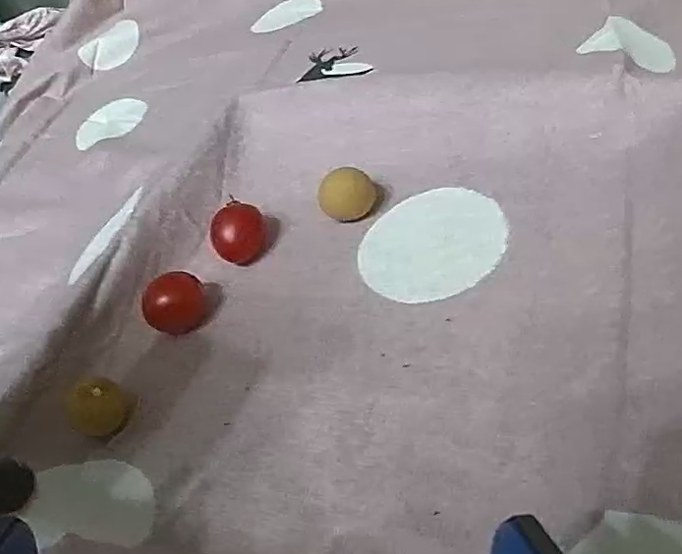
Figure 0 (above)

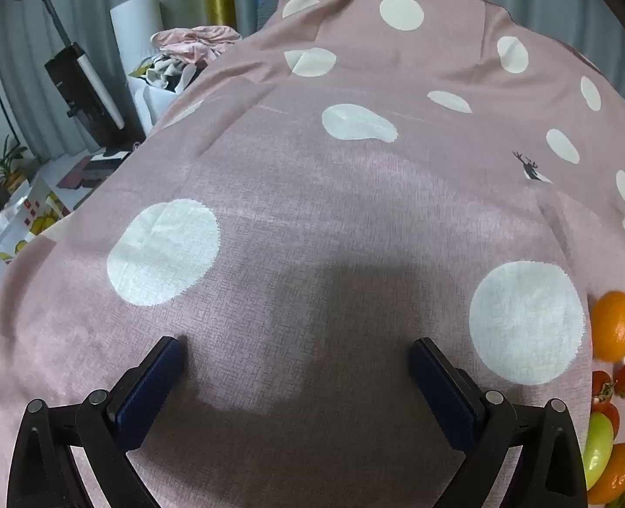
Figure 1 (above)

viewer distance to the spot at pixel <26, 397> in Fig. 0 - 245 millimeters
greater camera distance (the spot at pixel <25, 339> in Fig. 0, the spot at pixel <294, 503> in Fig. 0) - the spot at pixel <25, 339> in Fig. 0
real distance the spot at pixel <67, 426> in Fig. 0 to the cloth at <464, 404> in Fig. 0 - 176 millimeters
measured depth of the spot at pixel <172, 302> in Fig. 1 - 109 millimeters
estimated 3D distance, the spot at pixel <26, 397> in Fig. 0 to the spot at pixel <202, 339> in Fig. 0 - 88 millimeters
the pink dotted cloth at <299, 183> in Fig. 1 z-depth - 159 millimeters
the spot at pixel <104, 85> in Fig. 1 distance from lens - 691 millimeters
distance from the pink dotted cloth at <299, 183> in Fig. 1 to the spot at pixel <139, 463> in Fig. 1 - 169 millimeters
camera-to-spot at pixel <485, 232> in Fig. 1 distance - 134 millimeters
